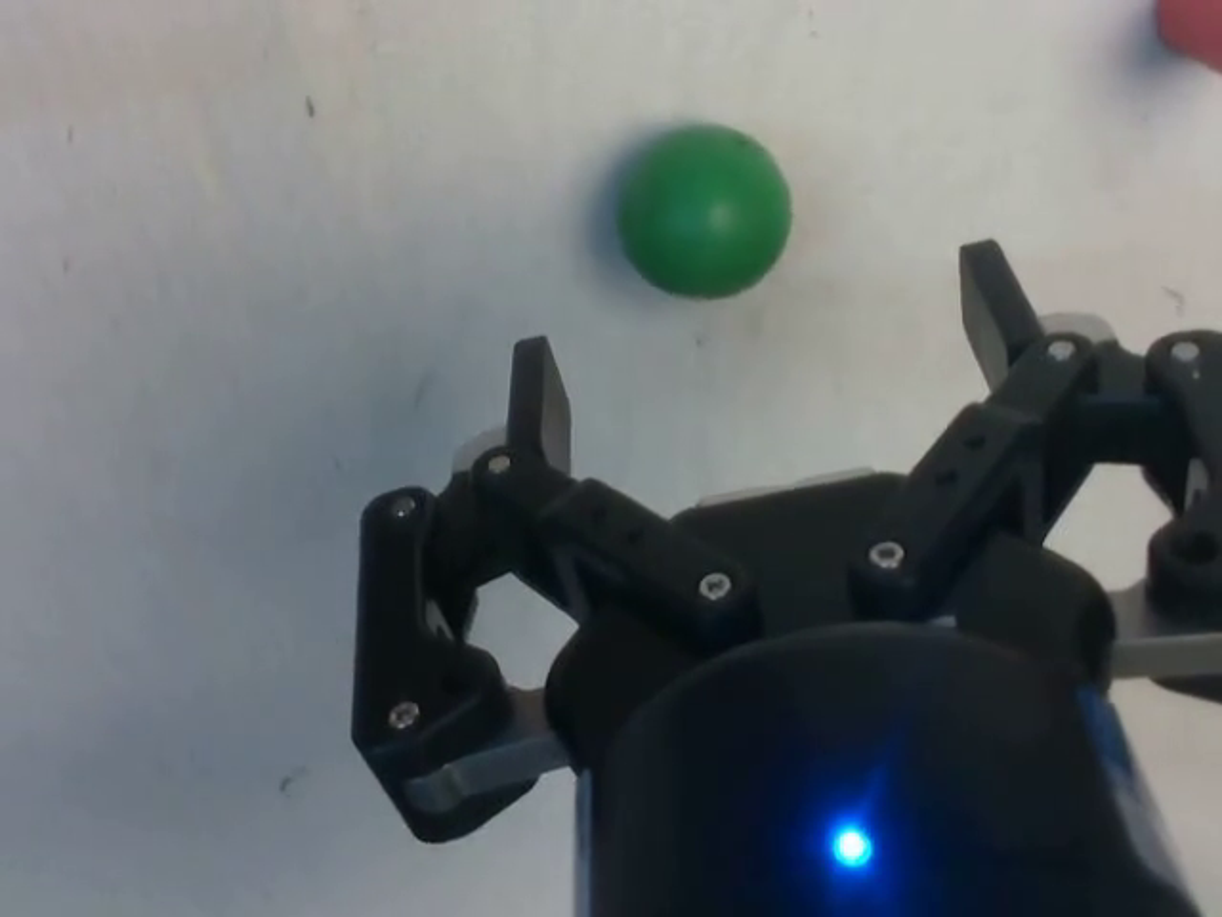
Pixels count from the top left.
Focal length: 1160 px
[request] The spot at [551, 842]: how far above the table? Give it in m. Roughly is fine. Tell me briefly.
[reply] Relative to the table, the height of the spot at [551, 842] is 0.00 m.
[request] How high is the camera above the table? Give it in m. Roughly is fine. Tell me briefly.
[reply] The lens's height over the table is 0.29 m.
